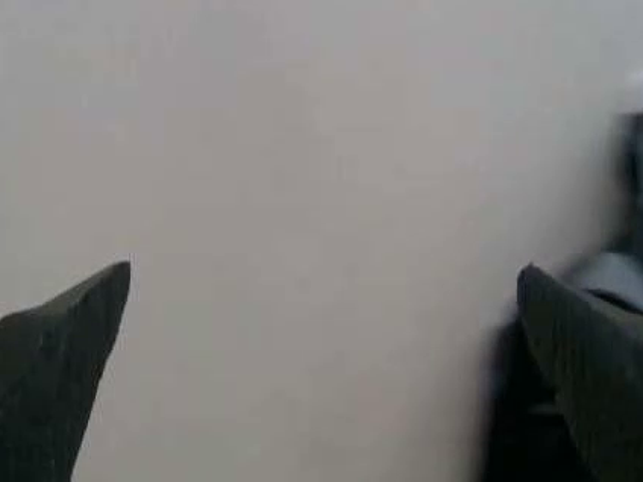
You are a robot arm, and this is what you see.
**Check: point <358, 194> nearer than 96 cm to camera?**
Yep.

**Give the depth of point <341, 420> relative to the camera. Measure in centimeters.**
Depth: 42.3 cm.

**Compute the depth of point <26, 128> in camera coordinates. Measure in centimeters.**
Looks like 38.0 cm.

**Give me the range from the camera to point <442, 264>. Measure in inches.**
I'd estimate 16.8 in.

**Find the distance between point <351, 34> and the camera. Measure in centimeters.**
Around 40.7 cm.

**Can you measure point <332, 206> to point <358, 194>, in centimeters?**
I get 2.3 cm.

